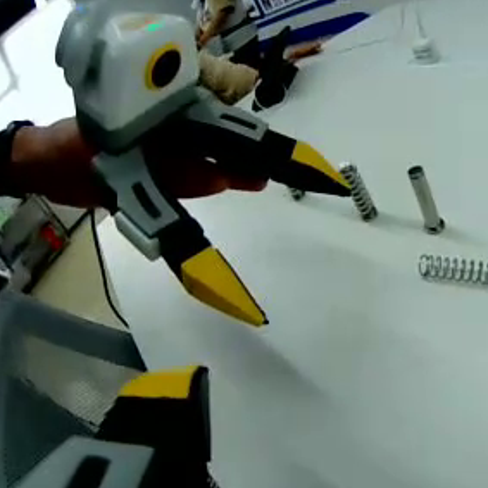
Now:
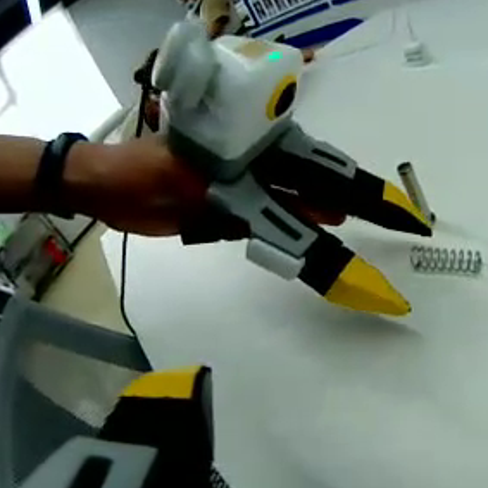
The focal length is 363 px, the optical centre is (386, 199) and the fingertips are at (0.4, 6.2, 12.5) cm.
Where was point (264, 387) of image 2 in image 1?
[262, 389]
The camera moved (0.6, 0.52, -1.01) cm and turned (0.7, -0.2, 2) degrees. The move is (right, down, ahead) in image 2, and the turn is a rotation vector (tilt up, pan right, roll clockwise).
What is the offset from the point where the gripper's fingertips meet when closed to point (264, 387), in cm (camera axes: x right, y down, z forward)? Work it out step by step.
Same point in image 1: (262, 389)
Lens distortion: too large to triangulate
Estimated depth ≈ 22.7 cm
Right of the camera ≈ -8.8 cm
Down from the camera ≈ 13.6 cm
From the fingertips = (right, down, depth) - fingertips = (-8.8, 13.6, 22.7) - (0.4, 6.2, 12.5) = (-9.2, 7.4, 10.2) cm
Is that point where the fingertips would close? no
